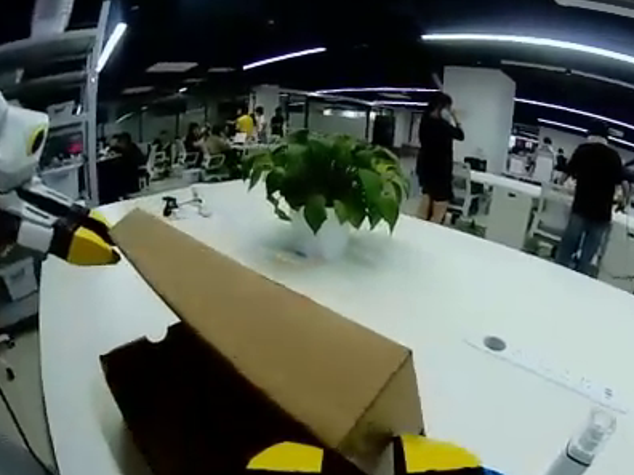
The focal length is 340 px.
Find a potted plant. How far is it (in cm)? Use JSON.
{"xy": [338, 183], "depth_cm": 66.7}
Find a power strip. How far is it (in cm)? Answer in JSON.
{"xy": [492, 346], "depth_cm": 51.5}
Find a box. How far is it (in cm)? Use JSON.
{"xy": [327, 391], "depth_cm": 9.3}
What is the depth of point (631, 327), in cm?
59.8
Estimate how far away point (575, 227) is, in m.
2.406
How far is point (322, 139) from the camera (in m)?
0.622
